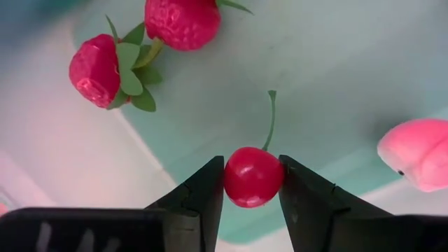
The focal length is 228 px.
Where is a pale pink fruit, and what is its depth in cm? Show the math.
Pixel: (419, 154)
Edges: (412, 120), (412, 182)
Apparent size = 182 - 120 = 62 px
Physical size ≈ 2.9 cm
Depth = focal length · physical size / apparent size = 228 · 2.9 / 62 = 10.7 cm
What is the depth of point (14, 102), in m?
0.133
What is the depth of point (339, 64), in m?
0.113
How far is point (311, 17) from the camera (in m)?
0.107
